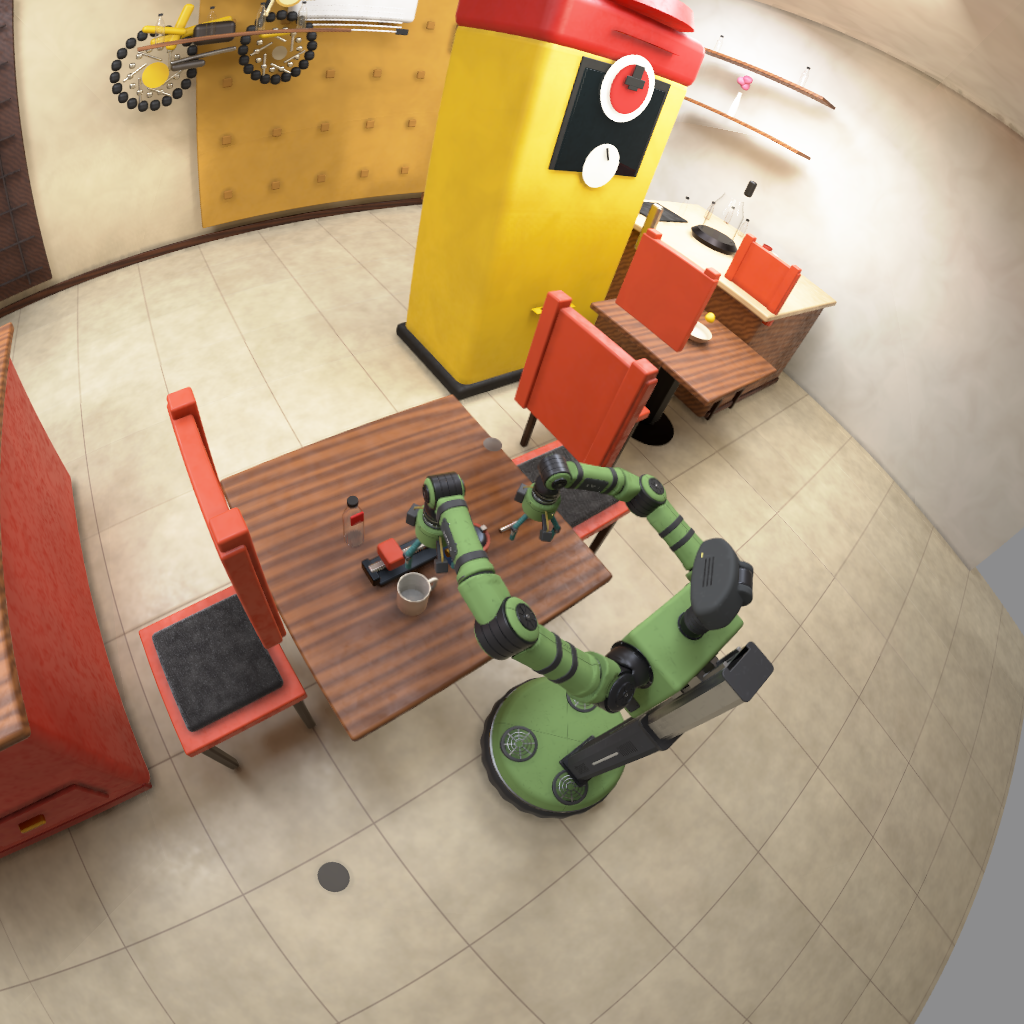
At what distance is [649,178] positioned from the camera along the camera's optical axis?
8.100 ft

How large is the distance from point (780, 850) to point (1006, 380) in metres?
3.94

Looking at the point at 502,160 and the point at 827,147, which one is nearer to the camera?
the point at 502,160

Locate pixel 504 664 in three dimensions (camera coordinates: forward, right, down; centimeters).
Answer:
(214.0, -3.2, 65.6)

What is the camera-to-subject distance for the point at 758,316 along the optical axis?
2.77 metres

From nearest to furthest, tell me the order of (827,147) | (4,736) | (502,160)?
(4,736) < (502,160) < (827,147)

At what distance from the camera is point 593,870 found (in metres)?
1.67

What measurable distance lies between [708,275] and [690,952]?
114.45 inches

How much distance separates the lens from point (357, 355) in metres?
3.12

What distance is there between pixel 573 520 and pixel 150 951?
2427 mm

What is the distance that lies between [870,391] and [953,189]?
6.686 ft

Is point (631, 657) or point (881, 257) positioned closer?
point (631, 657)

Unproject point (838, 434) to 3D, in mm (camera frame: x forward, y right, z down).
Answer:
(4061, 3029, -719)

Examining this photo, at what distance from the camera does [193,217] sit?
346.4cm

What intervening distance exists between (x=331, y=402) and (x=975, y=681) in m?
5.08

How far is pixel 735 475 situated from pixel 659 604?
1307 mm

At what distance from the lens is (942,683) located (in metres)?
2.61

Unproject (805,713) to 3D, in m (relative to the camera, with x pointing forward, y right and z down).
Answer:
(2.285, 1.567, 1.076)

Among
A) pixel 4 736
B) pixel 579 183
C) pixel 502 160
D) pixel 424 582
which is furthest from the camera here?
pixel 579 183

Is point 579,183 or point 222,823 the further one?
point 579,183

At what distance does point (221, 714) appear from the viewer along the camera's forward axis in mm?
1266

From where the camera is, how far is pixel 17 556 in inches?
43.03

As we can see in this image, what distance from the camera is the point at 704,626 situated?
34.96 inches
